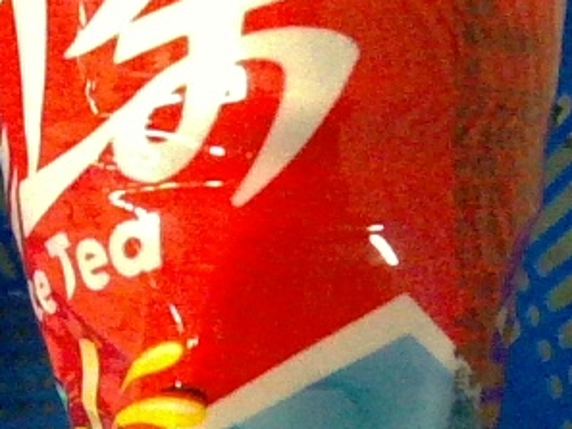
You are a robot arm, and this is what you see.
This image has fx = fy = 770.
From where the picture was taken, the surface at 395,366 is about 0.06m away.
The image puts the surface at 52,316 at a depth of 0.07m.
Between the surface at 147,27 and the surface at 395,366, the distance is 0.04m.
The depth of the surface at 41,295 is 0.07m.
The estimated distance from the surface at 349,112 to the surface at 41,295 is 0.03m.
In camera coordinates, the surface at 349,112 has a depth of 0.06m.
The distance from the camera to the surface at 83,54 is 0.07m.
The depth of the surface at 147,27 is 0.07m.
